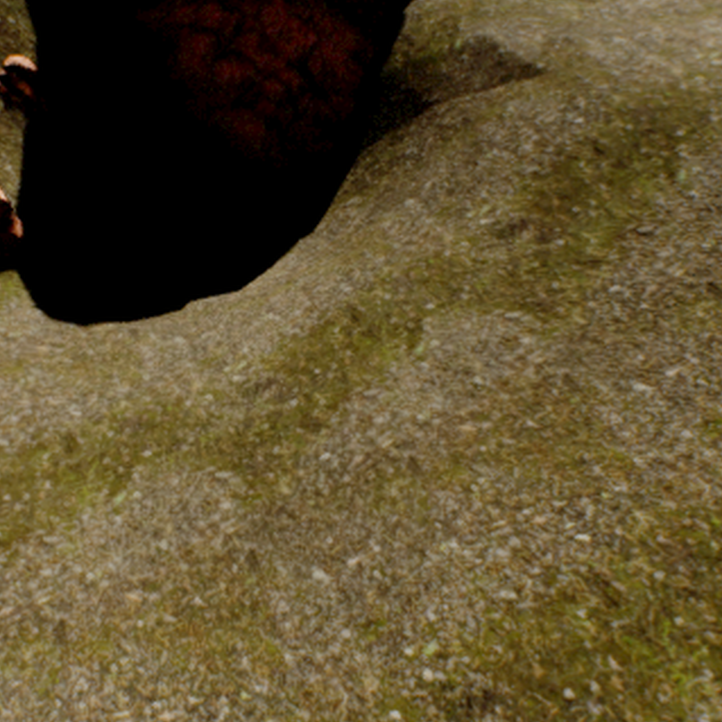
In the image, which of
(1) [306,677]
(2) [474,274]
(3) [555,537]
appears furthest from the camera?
(2) [474,274]

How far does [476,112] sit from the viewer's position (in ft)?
28.2

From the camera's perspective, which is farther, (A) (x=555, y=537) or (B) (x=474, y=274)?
(B) (x=474, y=274)

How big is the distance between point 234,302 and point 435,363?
106 inches

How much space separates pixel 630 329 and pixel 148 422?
436 centimetres

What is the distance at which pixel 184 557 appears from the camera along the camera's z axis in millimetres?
5789

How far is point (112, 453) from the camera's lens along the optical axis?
6.43 metres

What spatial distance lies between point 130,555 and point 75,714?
48.0 inches

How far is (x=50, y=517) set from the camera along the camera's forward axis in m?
5.95

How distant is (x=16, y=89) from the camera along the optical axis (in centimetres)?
890

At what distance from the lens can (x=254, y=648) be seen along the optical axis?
5357mm

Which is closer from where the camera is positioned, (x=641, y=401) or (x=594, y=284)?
(x=641, y=401)

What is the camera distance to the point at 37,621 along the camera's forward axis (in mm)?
5323

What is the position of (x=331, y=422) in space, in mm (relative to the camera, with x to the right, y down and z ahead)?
(-307, 526, 6541)

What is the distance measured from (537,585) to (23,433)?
459 cm

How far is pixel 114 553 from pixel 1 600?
94 cm

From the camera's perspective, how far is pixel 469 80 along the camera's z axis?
8.96m

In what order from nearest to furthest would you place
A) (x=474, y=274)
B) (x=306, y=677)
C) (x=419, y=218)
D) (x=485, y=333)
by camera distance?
(x=306, y=677) < (x=485, y=333) < (x=474, y=274) < (x=419, y=218)

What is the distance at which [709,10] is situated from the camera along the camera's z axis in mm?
9256

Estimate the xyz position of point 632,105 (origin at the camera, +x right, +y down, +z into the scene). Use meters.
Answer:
(2.71, -2.67, 7.99)

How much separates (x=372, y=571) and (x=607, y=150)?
4.86m

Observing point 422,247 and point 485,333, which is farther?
point 422,247

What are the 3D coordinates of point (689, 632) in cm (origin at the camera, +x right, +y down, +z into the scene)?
(202, 172, 531)
